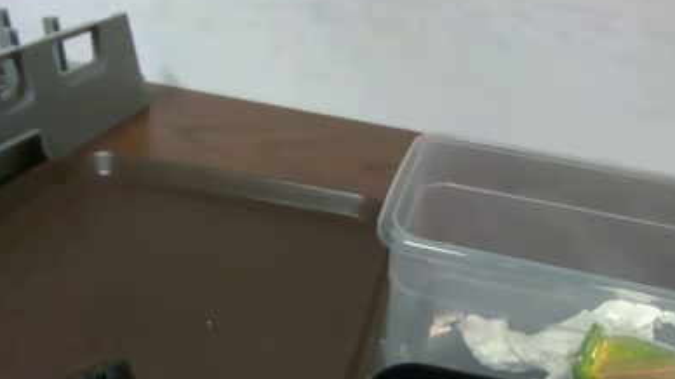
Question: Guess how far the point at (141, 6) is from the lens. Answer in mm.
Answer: 660 mm

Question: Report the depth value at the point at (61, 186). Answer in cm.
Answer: 47.4 cm

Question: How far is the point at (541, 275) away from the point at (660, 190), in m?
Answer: 0.148 m

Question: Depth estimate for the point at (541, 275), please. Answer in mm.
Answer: 244 mm

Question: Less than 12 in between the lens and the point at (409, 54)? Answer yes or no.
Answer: No

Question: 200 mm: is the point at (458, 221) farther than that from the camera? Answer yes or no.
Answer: Yes

